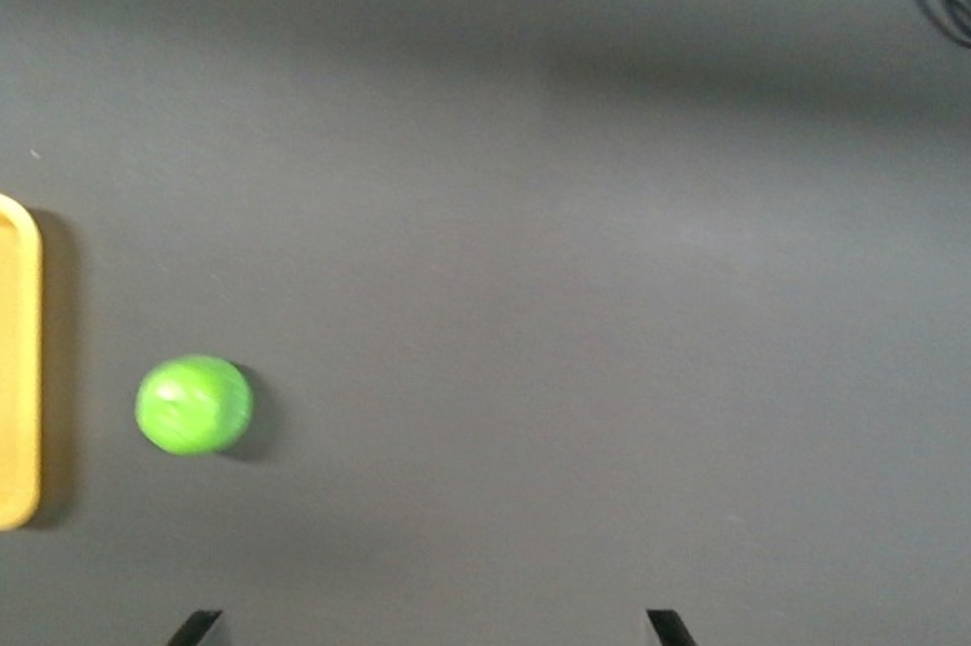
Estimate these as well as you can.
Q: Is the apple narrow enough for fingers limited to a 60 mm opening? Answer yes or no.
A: No
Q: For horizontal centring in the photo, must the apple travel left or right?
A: Right
